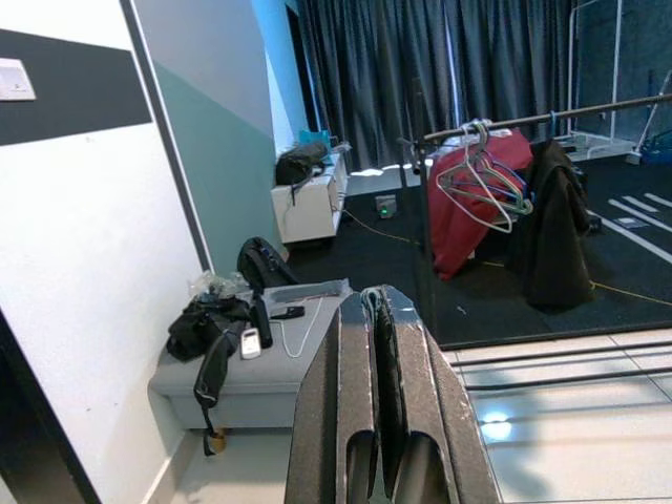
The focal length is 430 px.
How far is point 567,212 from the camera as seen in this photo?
915mm

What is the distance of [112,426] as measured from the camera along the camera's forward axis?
0.94 metres

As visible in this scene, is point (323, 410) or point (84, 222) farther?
point (84, 222)

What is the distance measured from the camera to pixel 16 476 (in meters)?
0.82

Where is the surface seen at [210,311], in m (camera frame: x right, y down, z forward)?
(-0.331, 0.163, 1.098)

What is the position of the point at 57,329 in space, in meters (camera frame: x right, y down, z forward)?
(-0.551, 0.159, 0.828)

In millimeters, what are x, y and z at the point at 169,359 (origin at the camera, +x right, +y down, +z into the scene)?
(-447, 295, 1120)

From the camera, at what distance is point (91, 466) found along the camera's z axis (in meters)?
0.87

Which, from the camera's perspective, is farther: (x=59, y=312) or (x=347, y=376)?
(x=59, y=312)

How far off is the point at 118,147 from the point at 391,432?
1190 millimetres

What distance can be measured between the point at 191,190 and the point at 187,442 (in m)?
0.78

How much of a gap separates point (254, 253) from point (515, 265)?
3.321ft

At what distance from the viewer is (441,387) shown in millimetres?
73

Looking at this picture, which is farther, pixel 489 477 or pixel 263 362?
pixel 263 362

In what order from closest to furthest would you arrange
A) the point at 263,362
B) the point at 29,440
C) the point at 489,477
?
the point at 489,477 → the point at 29,440 → the point at 263,362

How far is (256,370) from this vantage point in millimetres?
1015

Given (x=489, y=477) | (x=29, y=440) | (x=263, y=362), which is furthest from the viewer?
(x=263, y=362)

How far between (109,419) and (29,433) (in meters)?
0.17

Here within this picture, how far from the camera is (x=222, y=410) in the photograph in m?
1.07

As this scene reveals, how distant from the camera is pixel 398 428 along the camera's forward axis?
2.74 inches

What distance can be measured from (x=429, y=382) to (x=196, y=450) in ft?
4.42

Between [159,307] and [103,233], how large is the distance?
0.878ft

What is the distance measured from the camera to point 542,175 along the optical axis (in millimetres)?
938
